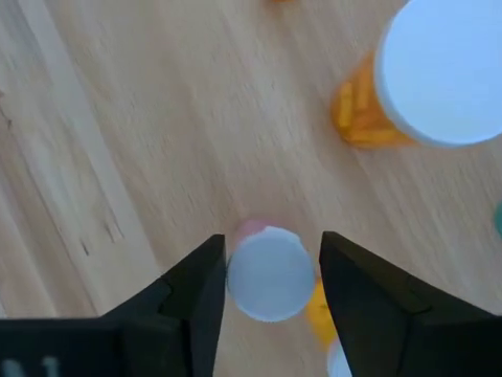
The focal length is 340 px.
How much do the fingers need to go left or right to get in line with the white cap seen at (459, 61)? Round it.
Right 0.05 metres.
